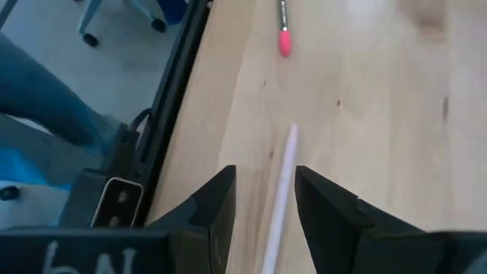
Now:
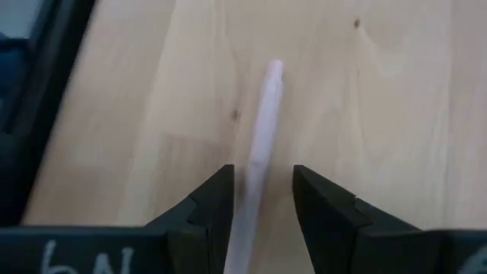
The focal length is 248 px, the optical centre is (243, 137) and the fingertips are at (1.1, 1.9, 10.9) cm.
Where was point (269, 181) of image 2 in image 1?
[290, 192]
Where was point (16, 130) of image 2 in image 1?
[147, 161]
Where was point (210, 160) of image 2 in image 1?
[257, 180]
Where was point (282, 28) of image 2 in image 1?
[297, 105]
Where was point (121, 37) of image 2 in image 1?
[204, 109]
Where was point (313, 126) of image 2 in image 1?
[314, 162]
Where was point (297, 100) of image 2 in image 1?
[306, 146]
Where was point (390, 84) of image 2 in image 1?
[358, 138]
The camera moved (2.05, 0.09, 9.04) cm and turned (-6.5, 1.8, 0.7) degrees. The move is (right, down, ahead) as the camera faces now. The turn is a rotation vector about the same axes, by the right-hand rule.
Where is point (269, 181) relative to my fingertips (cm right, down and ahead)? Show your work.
In image 1: (290, 192)
Lens distortion: small, but there's too little parallax to triangulate reliably
Depth by eye ≈ 10.7 cm
Right of the camera = (x - centre x) × depth / focal length = (269 - 243) × 10.7 / 248 = 1.1 cm
Down from the camera = (y - centre y) × depth / focal length = (181 - 137) × 10.7 / 248 = 1.9 cm
From the fingertips = (right, down, depth) - fingertips = (1.1, 1.9, 10.7) - (1.1, 1.9, 10.9) = (0.0, 0.0, -0.2) cm
Between the fingers? yes
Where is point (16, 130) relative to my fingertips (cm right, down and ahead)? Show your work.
In image 1: (147, 161)
Lens distortion: small
With the camera's turn undone = (147, 161) rotated by (6.5, -1.8, -0.7) degrees = (139, 134)
Parallax in x = 139 - 16 = 123 px
Pixels from centre = 139 - 243 = -104 px
Depth = (focal length × move right - pixels from centre × move ahead) / parallax = (248 × 2.05 - (-104) × 9.04) / 123 = (508.4 - (-940.16)) / 123 = 1448.56 / 123 = 11.8 cm
Right of the camera ≈ -11.0 cm
Down from the camera ≈ -0.3 cm
From the fingertips = (right, down, depth) - fingertips = (-11.0, -0.3, 11.8) - (1.1, 1.9, 10.9) = (-12.1, -2.2, 0.9) cm
Between the fingers? no
